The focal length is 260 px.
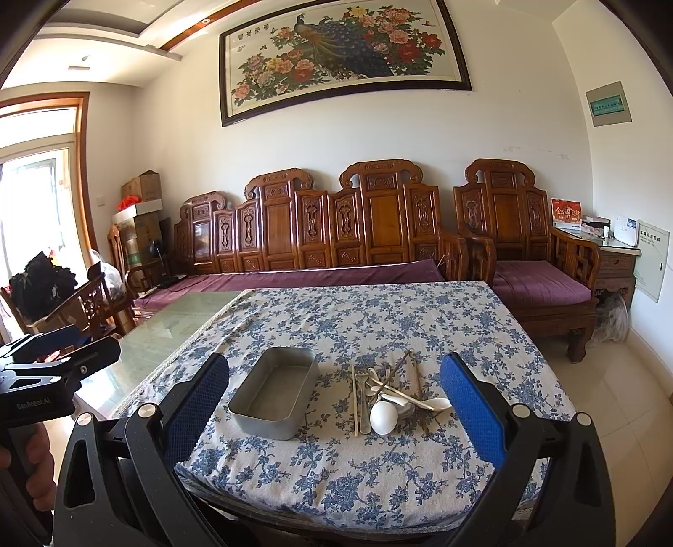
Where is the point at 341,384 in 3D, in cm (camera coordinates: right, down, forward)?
(1.4, 20.4, 49.9)

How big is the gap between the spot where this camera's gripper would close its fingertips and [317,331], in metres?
0.59

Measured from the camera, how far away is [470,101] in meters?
1.21

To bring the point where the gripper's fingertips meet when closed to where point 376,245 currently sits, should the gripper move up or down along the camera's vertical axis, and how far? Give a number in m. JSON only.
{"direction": "up", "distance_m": 0.274}

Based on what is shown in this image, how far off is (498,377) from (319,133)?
1676 mm

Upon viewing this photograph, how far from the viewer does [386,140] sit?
1450mm

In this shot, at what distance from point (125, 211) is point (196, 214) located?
67.1 centimetres

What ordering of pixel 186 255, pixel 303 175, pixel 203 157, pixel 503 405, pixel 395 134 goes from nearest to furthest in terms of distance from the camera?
1. pixel 503 405
2. pixel 395 134
3. pixel 303 175
4. pixel 203 157
5. pixel 186 255

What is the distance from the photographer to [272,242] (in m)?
1.74

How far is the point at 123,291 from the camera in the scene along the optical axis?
1.54 m

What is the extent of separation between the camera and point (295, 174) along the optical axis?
5.290ft

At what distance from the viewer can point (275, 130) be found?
1.57m

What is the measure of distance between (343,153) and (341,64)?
0.68 m

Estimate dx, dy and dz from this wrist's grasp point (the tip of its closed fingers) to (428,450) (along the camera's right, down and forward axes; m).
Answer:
(0.144, 0.220, 0.193)

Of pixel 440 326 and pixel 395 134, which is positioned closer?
pixel 440 326

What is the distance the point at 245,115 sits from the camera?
1.54 metres

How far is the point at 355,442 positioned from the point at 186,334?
2.211 ft

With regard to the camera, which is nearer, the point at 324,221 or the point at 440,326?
the point at 440,326

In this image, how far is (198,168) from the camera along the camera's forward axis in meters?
1.78

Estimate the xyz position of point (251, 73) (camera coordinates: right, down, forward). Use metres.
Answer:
(-0.626, -1.587, 1.391)

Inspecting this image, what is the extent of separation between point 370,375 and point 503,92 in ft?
6.37

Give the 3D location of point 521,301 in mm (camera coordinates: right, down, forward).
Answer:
(790, 72, 892)

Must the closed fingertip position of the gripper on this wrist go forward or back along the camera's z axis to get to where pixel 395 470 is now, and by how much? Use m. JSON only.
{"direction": "forward", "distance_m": 0.170}

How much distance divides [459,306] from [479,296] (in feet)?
0.37

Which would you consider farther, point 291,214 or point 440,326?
point 291,214

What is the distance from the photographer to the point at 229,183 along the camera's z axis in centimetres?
177.0

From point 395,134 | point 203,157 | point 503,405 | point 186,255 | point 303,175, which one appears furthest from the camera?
point 186,255
